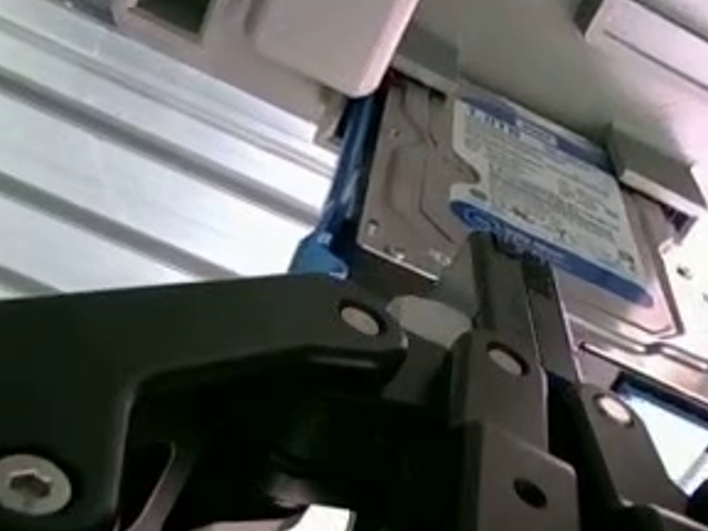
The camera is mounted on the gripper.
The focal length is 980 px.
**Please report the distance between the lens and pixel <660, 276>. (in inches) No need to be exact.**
10 in

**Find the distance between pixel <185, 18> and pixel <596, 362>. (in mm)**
171 mm

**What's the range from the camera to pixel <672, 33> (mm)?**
315 mm

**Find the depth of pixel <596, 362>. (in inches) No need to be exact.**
8 in

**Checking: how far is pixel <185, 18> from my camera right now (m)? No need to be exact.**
0.31 m

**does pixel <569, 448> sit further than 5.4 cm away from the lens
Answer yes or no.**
Yes

